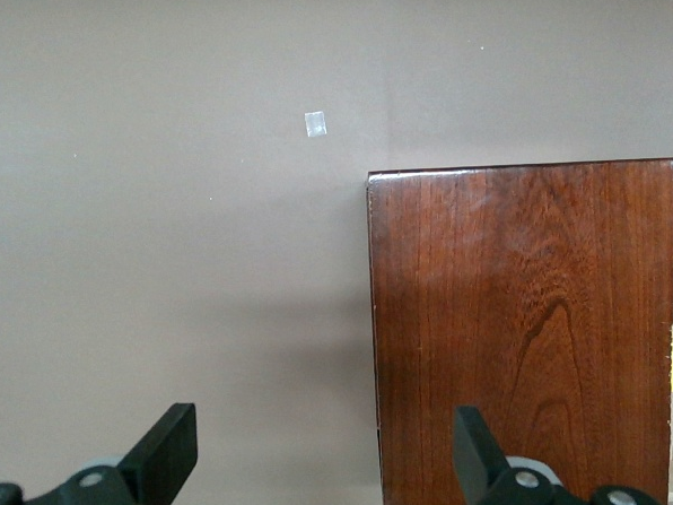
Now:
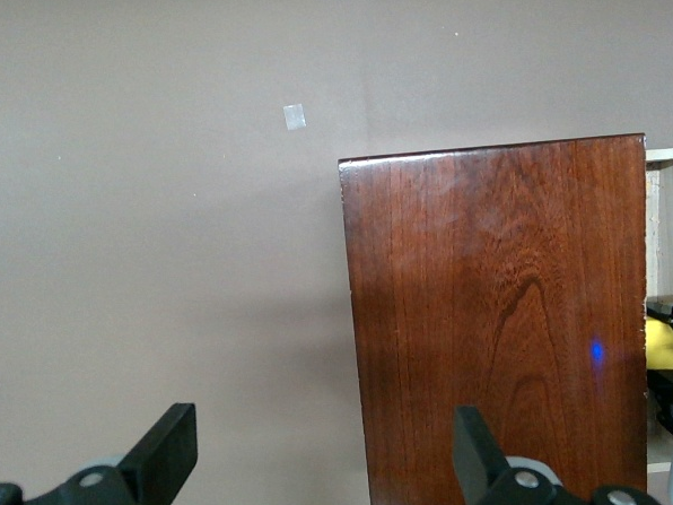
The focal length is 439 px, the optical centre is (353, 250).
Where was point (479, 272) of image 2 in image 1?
[506, 292]
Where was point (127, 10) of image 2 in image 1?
[151, 10]
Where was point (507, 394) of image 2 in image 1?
[529, 417]
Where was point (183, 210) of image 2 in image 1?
[198, 213]
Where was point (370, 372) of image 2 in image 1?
[391, 389]
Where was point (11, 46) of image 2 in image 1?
[33, 42]
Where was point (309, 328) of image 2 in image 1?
[321, 337]
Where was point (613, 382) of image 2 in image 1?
[637, 408]
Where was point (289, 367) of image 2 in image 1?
[298, 377]
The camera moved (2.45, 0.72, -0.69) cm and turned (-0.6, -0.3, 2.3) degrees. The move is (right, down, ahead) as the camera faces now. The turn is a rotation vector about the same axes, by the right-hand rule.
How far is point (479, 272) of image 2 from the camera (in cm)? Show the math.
In image 1: (506, 292)
Lens distortion: small
Corrected for the turn = (506, 292) rotated by (0.6, 0.3, -2.3) degrees = (510, 281)
Shift in x = 510 - 479 = 31 px
Pixels from centre = 510 - 353 = 157 px
Depth = (focal length * move right - pixels from centre * move ahead) / shift = (439 * 2.45 - 157 * (-0.69)) / 31 = (1075.55 - (-108.33)) / 31 = 1183.88 / 31 = 38.2 cm
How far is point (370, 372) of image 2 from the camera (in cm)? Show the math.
In image 1: (391, 389)
Lens distortion: small
Corrected for the turn = (391, 389) rotated by (0.6, 0.3, -2.3) degrees = (399, 382)
Shift in x = 399 - 370 = 29 px
Pixels from centre = 399 - 353 = 46 px
Depth = (focal length * move right - pixels from centre * move ahead) / shift = (439 * 2.45 - 46 * (-0.69)) / 29 = (1075.55 - (-31.74)) / 29 = 1107.29 / 29 = 38.2 cm
